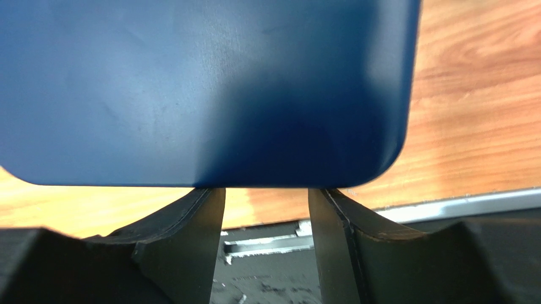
- What's the camera depth reading for point (142, 110), in metres? Digits only.
= 0.108
- Range to point (135, 167), in metres? Digits only.
= 0.116
- What's the distance from my viewpoint to point (389, 16), in metres? Digits only.
= 0.086
- What distance separates point (479, 231) from the camera, in metres? Digits only.
= 0.033
